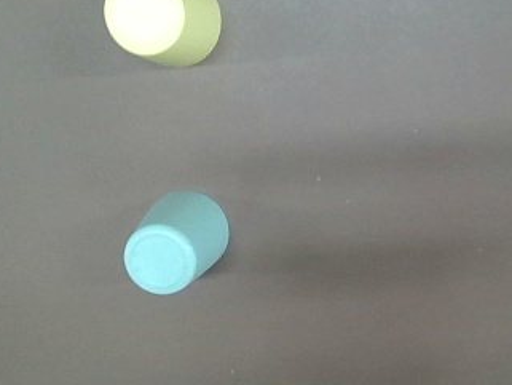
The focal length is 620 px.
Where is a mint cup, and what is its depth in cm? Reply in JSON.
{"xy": [181, 238], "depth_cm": 46.5}
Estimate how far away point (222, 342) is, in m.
0.577
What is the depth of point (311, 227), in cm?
54.5
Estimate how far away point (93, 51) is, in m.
0.513
